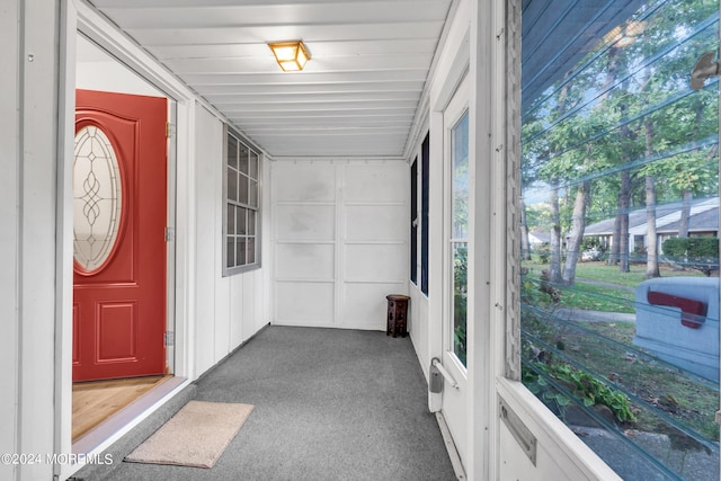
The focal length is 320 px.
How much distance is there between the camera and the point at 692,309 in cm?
54

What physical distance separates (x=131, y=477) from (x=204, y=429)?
0.46m

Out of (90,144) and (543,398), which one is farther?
(90,144)

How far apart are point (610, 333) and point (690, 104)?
0.49 meters

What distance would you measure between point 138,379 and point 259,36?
2801 millimetres

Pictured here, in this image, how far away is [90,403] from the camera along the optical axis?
7.33 feet

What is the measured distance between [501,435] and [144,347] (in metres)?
2.76

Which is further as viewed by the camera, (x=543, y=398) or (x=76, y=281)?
(x=76, y=281)

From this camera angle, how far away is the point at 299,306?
474 centimetres

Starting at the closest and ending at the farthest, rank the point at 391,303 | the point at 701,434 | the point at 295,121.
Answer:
the point at 701,434, the point at 295,121, the point at 391,303

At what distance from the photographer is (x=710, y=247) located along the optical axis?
0.52 m

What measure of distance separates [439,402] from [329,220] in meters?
3.00

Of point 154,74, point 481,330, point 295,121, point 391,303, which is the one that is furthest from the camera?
point 391,303

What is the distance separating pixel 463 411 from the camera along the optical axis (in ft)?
5.87

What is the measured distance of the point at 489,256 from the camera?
4.21 ft

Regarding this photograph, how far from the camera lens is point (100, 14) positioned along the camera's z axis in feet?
5.86

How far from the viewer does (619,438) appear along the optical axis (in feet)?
2.29

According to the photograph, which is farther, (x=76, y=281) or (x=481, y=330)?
(x=76, y=281)

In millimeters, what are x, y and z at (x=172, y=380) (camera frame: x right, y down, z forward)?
(-1532, 1141, 2576)

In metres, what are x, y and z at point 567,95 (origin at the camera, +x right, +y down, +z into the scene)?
(0.57, -0.40, 0.87)

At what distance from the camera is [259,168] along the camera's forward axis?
4410 mm

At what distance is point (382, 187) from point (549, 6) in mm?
3686

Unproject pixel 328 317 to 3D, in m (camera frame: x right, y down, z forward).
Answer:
(-0.48, 1.14, 4.70)
